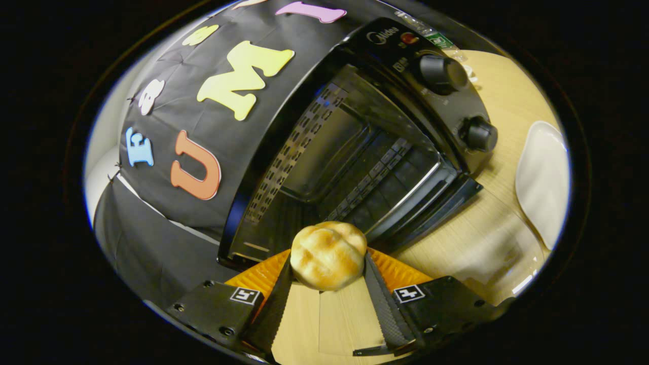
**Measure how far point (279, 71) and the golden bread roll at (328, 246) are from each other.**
They're about 0.578 m apart.

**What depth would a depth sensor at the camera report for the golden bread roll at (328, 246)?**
The camera is 0.116 m from the golden bread roll at (328, 246).

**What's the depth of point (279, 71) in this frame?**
Roughly 0.392 m from the viewpoint.

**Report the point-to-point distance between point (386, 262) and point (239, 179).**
That's roughly 0.598 m.

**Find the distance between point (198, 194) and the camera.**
The depth is 0.555 m.

